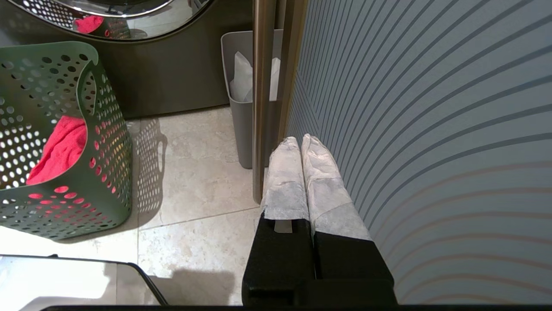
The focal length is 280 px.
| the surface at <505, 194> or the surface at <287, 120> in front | The surface at <505, 194>. |
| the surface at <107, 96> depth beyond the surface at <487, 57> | 19.6 inches. |
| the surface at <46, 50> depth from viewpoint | 25.4 inches. |
